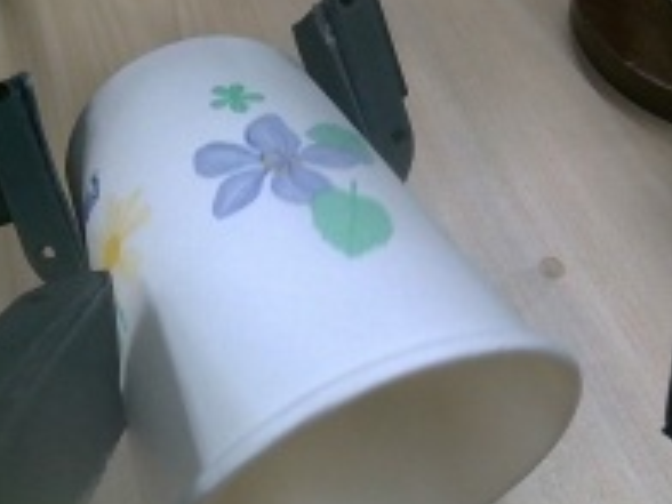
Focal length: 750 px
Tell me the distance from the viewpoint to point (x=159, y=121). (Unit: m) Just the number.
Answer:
0.118
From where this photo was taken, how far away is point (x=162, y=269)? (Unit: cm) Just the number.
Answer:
10.0
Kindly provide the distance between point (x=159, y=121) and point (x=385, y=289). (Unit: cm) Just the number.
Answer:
5.2
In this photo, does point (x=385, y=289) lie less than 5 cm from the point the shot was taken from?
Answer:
no
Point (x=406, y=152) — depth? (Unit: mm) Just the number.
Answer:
140
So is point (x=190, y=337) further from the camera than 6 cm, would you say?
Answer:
yes
